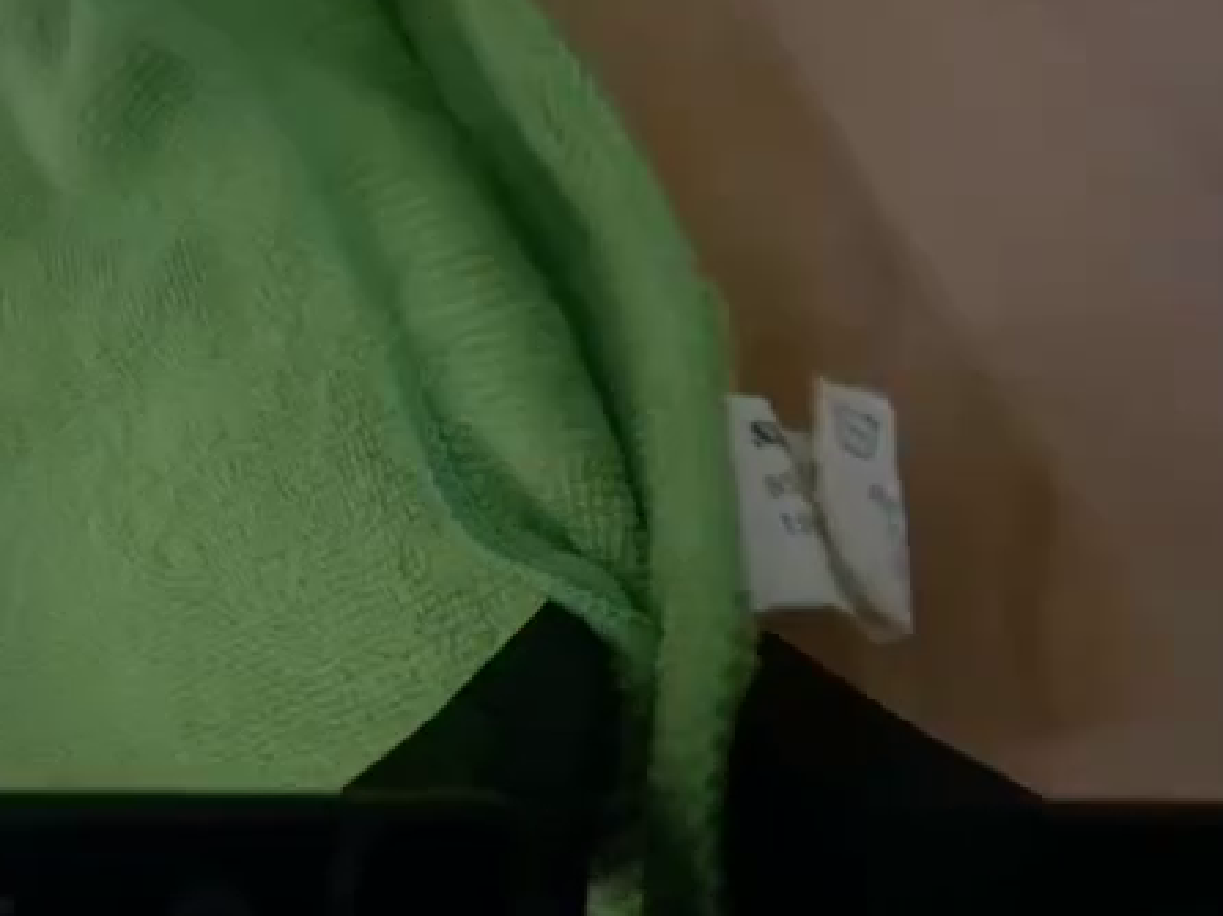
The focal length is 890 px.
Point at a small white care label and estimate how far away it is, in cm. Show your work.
Location: (788, 574)
Edges: (730, 396), (801, 607)
Size in the image = sqrt((801 - 730)^2 + (607 - 396)^2) = 223 px
Actual size ≈ 2.5 cm
Depth = focal length * actual size / size in the image = 890 * 2.5 / 223 = 10.0 cm
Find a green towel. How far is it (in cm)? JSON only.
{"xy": [275, 333], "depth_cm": 13.4}
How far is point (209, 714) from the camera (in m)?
0.15
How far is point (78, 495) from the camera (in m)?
0.16
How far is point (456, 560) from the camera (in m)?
0.12
